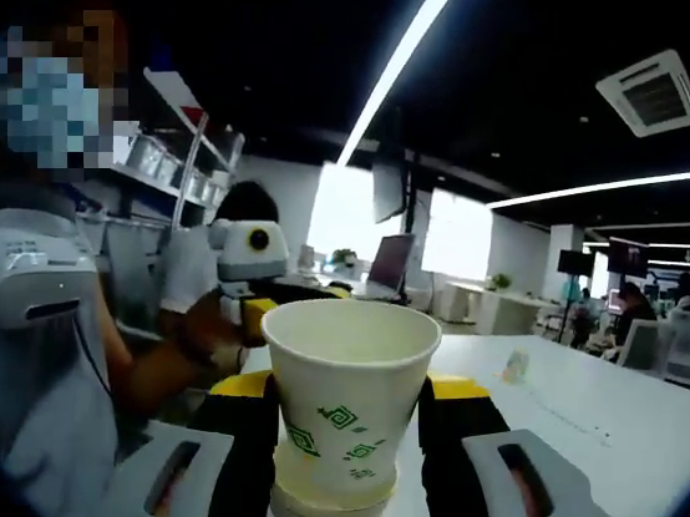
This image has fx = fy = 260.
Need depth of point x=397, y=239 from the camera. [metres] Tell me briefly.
It's roughly 1.08 m from the lens.
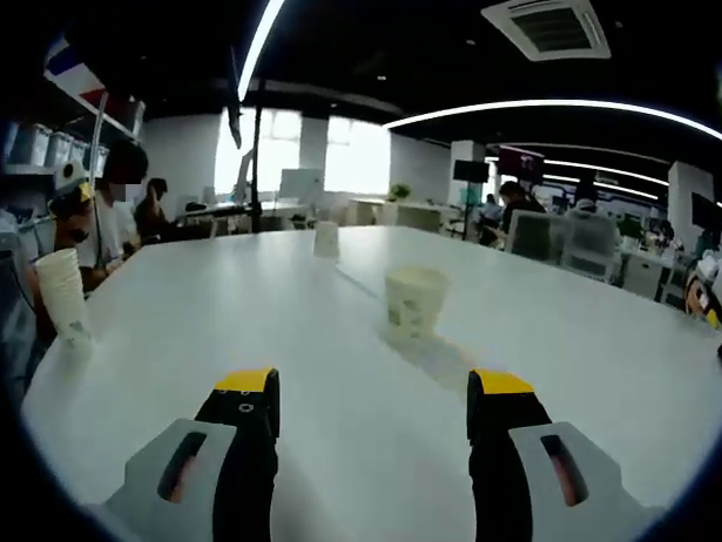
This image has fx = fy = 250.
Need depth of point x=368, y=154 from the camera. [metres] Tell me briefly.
It's roughly 5.54 m from the lens.
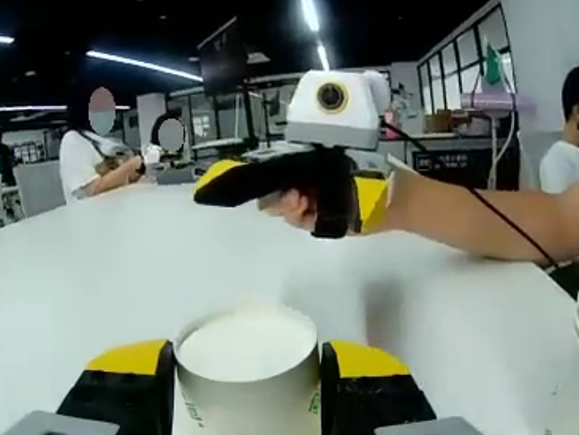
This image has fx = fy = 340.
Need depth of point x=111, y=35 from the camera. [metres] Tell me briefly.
It's roughly 3.85 m from the lens.
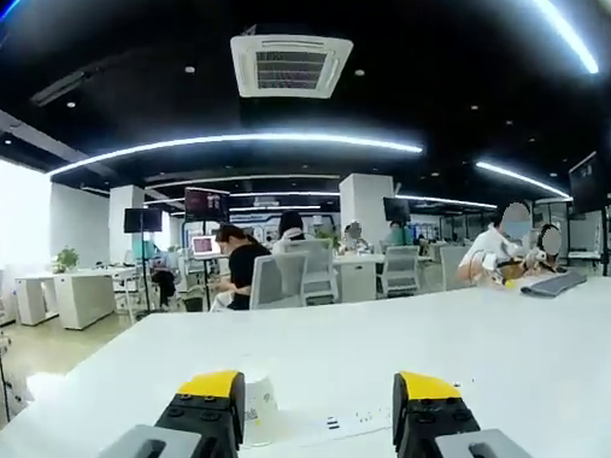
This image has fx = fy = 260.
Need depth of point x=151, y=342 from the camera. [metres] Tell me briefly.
It's roughly 0.48 m from the lens.
